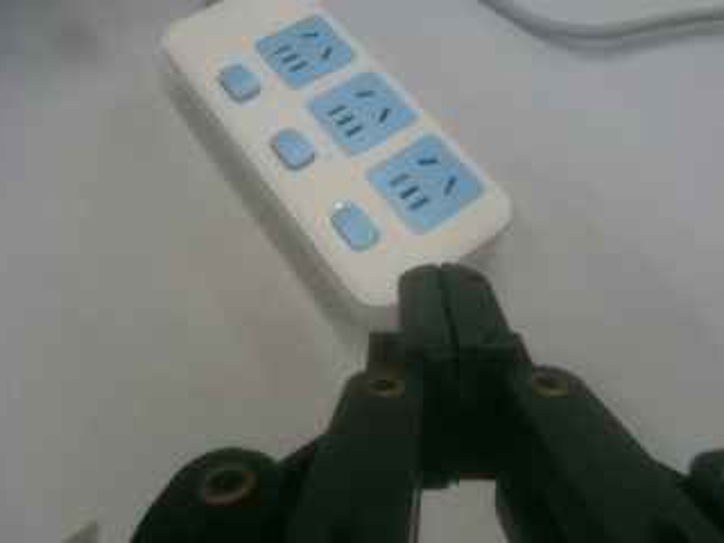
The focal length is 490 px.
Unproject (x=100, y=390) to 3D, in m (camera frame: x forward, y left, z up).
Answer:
(0.187, 0.096, -0.044)

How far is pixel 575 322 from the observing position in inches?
7.57

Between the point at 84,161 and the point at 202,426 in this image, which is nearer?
the point at 202,426

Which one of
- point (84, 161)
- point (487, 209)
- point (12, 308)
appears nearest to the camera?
point (487, 209)

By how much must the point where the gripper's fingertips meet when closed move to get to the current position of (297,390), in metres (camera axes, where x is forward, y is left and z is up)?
(0.073, 0.040, -0.038)

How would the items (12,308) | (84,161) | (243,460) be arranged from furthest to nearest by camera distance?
(84,161), (12,308), (243,460)

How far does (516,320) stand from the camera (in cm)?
19.3

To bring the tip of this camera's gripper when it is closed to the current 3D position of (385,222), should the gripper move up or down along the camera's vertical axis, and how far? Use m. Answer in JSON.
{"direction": "up", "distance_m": 0.024}

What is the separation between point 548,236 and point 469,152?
5.4 centimetres

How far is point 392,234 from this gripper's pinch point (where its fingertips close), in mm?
69

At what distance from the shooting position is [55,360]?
0.19 m

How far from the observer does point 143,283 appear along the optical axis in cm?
20.3

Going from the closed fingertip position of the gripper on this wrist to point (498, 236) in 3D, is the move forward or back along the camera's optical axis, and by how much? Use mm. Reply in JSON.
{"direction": "forward", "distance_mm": 71}

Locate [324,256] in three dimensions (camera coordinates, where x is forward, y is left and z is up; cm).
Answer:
(17.6, 1.3, 0.5)

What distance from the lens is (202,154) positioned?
8.98 inches

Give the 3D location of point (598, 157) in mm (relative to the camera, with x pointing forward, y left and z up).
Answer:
(223, -111, 54)

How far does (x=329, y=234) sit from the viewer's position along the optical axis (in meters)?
0.18

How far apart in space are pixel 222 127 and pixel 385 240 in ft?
0.28

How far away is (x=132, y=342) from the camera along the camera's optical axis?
7.63 inches

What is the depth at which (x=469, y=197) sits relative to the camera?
182 millimetres

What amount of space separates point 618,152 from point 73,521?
0.26 meters

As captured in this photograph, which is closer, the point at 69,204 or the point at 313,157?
the point at 313,157

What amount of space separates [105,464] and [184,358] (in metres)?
0.04

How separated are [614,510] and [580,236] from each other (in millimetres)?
177

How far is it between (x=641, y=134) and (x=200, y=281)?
213mm

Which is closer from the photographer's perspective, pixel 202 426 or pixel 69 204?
pixel 202 426

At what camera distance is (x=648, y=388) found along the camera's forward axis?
181mm
